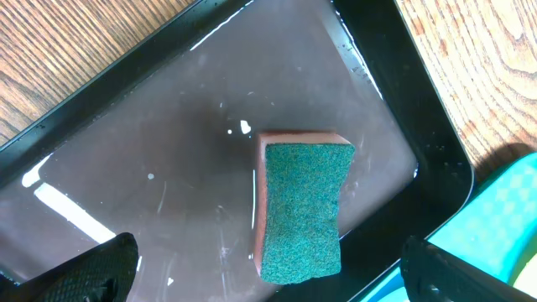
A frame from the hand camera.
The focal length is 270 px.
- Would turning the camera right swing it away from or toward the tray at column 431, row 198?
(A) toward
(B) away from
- (A) toward
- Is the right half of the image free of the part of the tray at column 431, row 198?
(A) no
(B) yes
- (A) no
